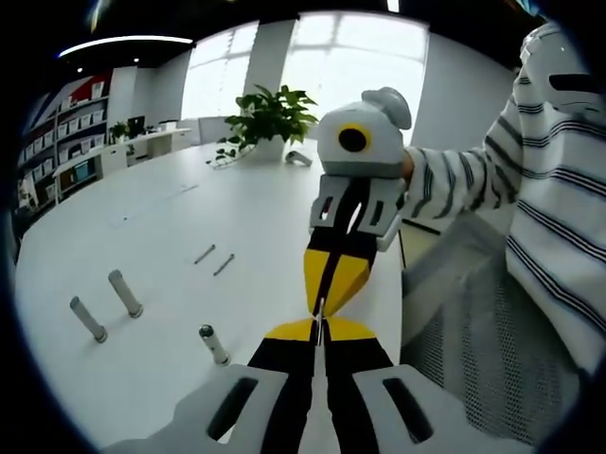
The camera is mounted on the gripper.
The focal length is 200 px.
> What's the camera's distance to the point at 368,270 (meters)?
0.141 m
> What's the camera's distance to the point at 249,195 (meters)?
0.502 m
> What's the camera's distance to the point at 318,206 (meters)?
0.178 m
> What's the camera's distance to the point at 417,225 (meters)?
2.372 m
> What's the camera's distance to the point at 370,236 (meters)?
0.146 m
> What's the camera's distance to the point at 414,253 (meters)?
1.805 m
